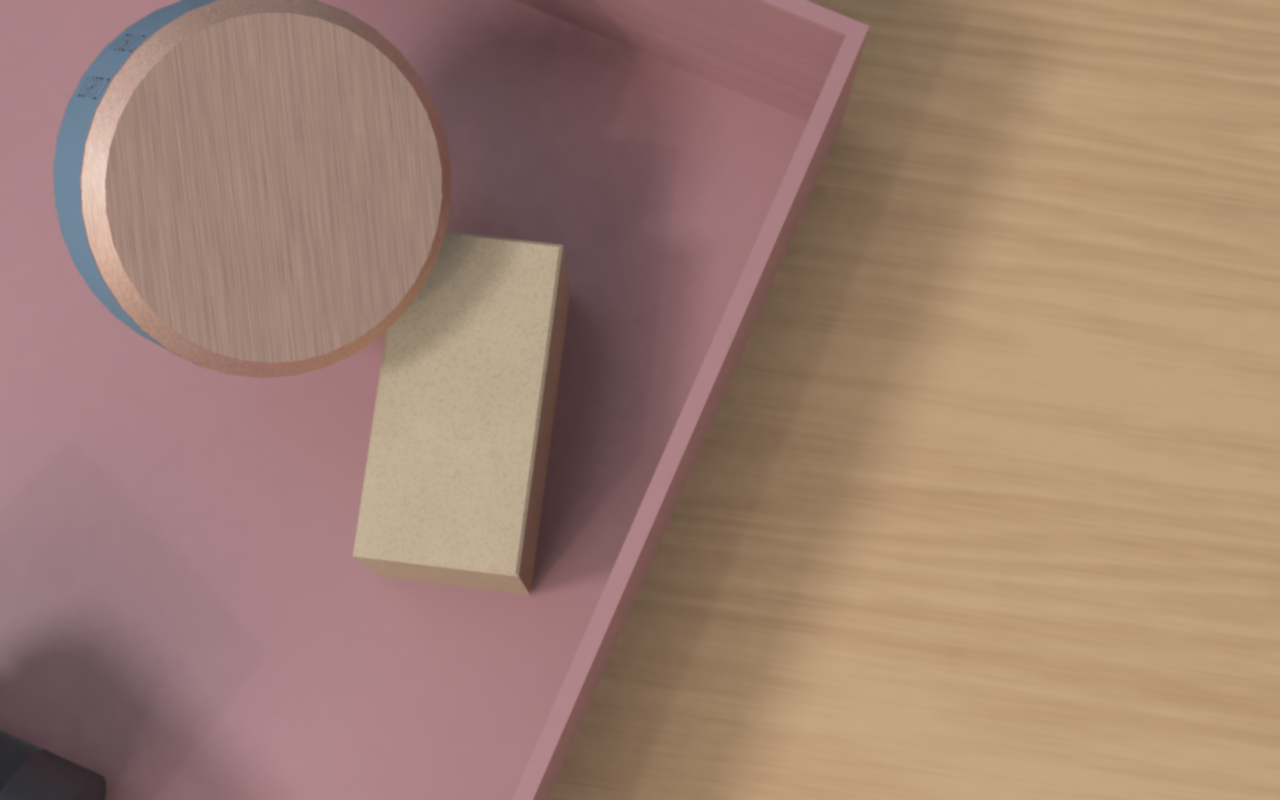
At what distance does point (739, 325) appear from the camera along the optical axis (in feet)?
1.630

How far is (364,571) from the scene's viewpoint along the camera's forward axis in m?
0.558

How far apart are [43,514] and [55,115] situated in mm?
108

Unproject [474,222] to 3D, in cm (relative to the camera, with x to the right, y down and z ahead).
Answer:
(-4.4, -4.7, 57.4)

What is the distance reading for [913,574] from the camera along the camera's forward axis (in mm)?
560

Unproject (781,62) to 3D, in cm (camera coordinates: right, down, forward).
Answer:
(3.6, -8.5, 54.4)

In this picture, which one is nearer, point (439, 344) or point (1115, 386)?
point (439, 344)

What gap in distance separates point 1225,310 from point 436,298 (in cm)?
21.1

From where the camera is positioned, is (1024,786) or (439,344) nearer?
(439,344)

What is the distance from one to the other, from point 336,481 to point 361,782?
77mm

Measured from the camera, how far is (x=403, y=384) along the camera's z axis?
0.515m

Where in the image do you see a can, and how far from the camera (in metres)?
(253, 183), 0.472 metres

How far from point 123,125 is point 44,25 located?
144 millimetres

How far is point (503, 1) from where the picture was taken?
585 mm

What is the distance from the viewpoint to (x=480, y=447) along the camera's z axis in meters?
0.512

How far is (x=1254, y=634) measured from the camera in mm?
557

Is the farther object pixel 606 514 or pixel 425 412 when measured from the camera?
pixel 606 514

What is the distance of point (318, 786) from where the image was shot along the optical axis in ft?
1.798
